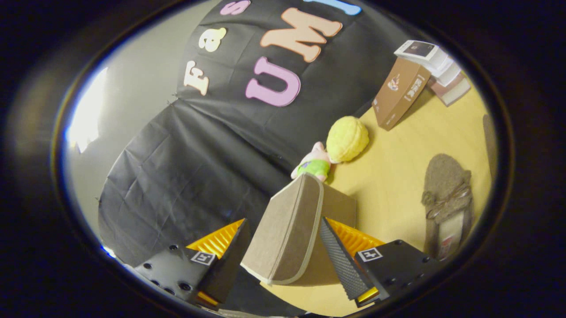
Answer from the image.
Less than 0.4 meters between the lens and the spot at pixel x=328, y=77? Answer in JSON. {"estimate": false}
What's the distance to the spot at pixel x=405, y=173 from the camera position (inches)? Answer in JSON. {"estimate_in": 6.3}
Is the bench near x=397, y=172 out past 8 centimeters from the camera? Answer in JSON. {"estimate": true}
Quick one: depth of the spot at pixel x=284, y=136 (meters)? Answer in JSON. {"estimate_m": 0.855}
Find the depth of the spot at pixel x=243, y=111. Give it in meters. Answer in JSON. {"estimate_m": 0.816}
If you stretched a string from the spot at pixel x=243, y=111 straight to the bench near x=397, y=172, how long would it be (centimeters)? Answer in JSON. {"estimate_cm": 87.2}
